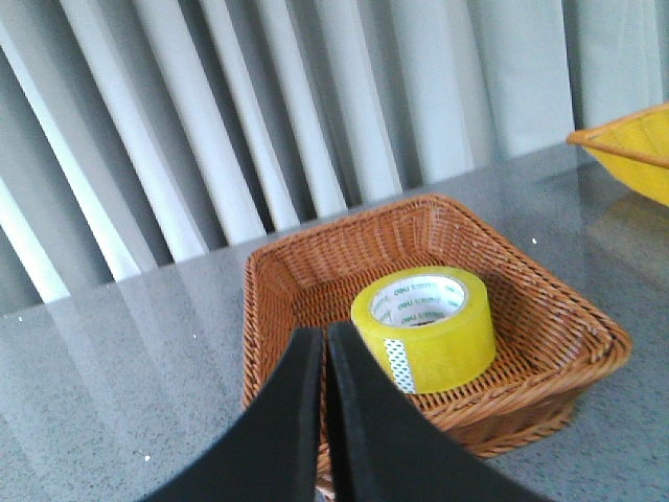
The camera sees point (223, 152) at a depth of 742 millimetres.
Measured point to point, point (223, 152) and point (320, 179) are 151 millimetres apart.
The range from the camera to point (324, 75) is 754 millimetres.
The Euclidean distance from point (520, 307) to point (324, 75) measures 479 millimetres.
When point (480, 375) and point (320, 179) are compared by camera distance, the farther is point (320, 179).
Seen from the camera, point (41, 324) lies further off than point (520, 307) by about 296 millimetres.
